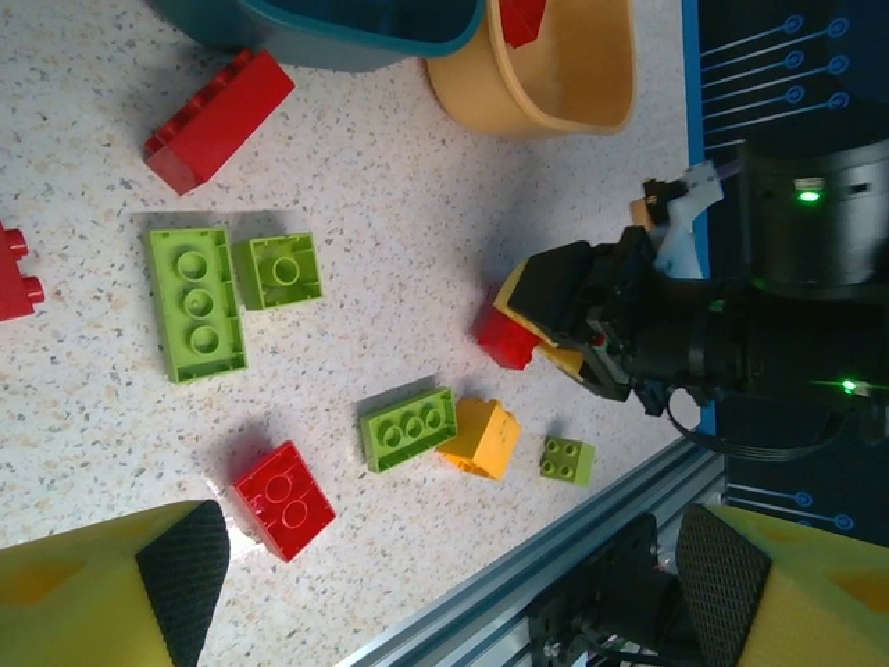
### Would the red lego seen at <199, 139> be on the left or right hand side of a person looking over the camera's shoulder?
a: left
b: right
a

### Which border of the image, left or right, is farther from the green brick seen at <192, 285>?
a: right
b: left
a

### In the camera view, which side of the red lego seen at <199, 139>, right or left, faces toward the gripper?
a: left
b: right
b

